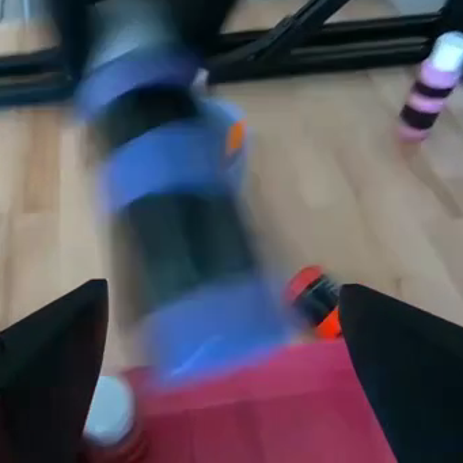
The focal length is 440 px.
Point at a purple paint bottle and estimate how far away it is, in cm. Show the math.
Location: (440, 76)
Edges: (418, 79), (448, 94)
Apparent span = sqrt((448 - 418)^2 + (94 - 79)^2) = 34 px
Real span ≈ 3.0 cm
Distance = focal length * real span / apparent span = 440 * 3.0 / 34 = 38.8 cm
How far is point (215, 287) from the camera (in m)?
0.08
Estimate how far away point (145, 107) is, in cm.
9.8
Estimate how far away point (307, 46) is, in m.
0.52
